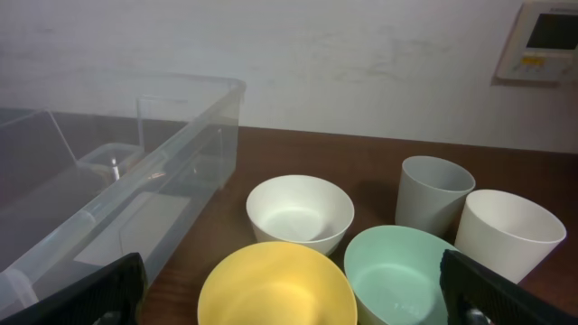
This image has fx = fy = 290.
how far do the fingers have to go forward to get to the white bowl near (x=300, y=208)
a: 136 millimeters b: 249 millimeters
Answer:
b
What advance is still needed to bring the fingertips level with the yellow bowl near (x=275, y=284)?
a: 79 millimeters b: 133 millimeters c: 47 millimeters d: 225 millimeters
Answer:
b
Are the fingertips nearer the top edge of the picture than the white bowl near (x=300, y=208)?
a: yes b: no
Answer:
b
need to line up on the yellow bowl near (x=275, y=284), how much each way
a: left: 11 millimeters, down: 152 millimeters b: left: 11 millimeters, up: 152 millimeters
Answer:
a
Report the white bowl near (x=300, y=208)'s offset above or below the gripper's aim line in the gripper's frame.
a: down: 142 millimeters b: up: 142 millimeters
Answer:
a
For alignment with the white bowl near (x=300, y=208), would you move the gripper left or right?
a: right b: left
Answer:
a
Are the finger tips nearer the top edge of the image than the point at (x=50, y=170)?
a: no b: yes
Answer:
a
